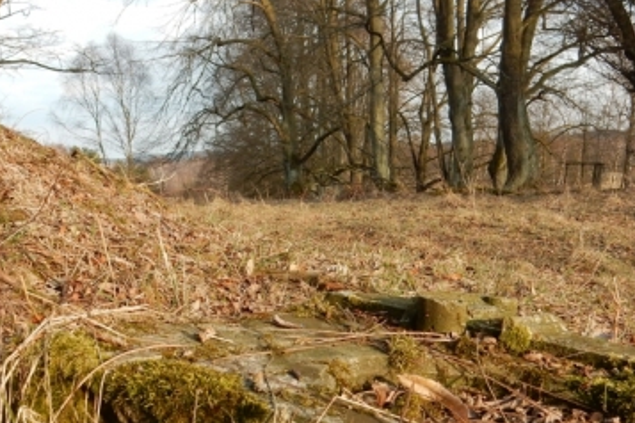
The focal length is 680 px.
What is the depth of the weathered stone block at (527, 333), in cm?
250.6
